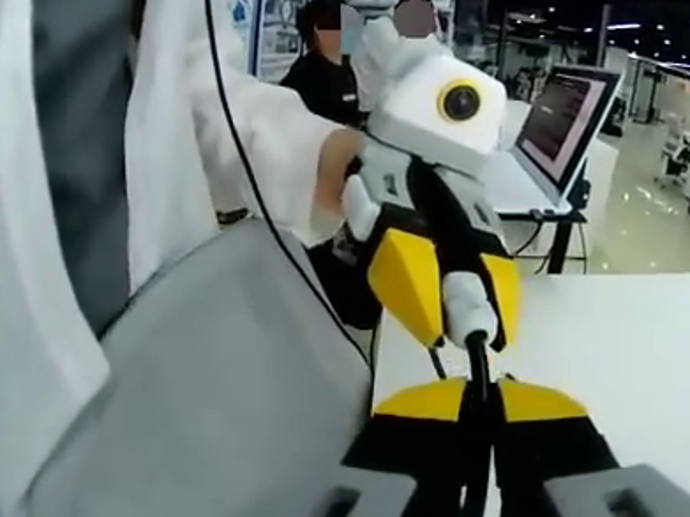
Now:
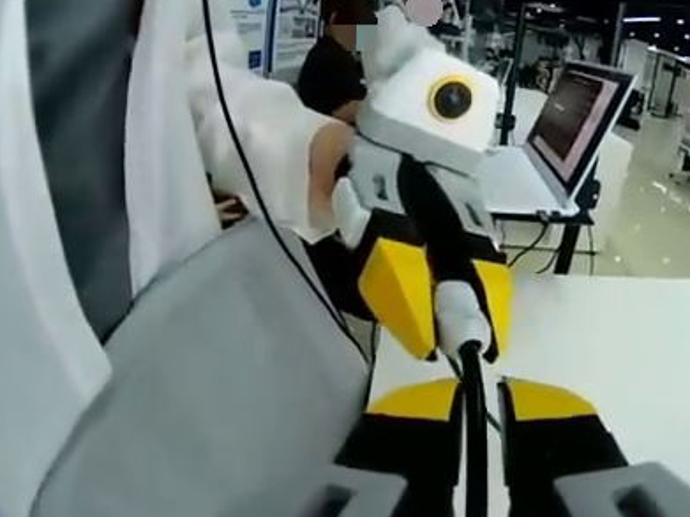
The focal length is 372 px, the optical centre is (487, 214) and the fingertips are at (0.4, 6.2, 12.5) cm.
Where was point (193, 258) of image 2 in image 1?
[191, 256]
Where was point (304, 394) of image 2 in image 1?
[306, 397]
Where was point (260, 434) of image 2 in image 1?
[263, 438]
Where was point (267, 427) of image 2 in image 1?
[270, 431]
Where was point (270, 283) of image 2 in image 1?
[271, 283]
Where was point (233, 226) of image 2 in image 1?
[232, 225]
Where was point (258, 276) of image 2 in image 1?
[258, 275]
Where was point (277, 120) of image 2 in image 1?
[282, 124]
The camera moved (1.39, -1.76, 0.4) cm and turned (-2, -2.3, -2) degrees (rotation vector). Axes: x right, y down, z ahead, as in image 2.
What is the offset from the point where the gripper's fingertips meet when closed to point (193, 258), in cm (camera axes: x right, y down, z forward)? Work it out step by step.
In image 1: (191, 256)
Lens distortion: too large to triangulate
Depth ≈ 21.5 cm
Right of the camera ≈ -22.2 cm
Down from the camera ≈ 3.3 cm
From the fingertips = (right, down, depth) - fingertips = (-22.2, 3.3, 21.5) - (0.4, 6.2, 12.5) = (-22.6, -2.9, 9.0) cm
Between the fingers? no
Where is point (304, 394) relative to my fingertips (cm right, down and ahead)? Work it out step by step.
In image 1: (306, 397)
Lens distortion: too large to triangulate
Depth ≈ 29.3 cm
Right of the camera ≈ -17.4 cm
Down from the camera ≈ 17.1 cm
From the fingertips = (right, down, depth) - fingertips = (-17.4, 17.1, 29.3) - (0.4, 6.2, 12.5) = (-17.8, 10.9, 16.8) cm
Between the fingers? no
